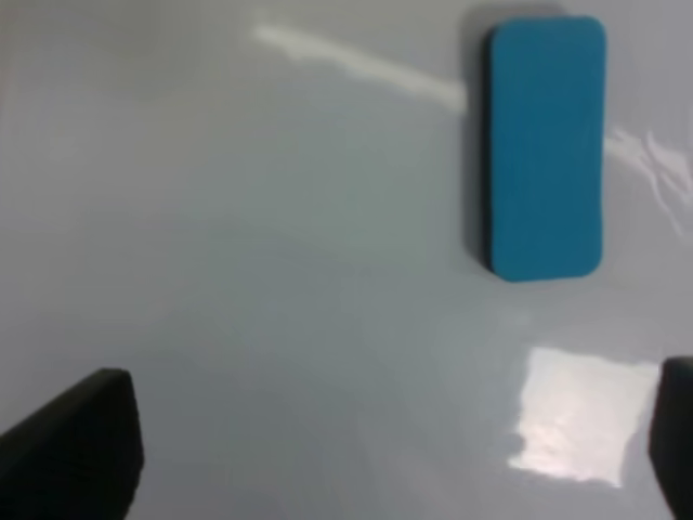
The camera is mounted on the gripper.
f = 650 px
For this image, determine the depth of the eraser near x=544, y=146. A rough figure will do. 285 mm
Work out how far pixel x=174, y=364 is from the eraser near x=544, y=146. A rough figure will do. 188 mm
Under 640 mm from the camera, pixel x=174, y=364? yes
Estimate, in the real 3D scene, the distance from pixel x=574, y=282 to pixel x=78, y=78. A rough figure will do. 239 mm
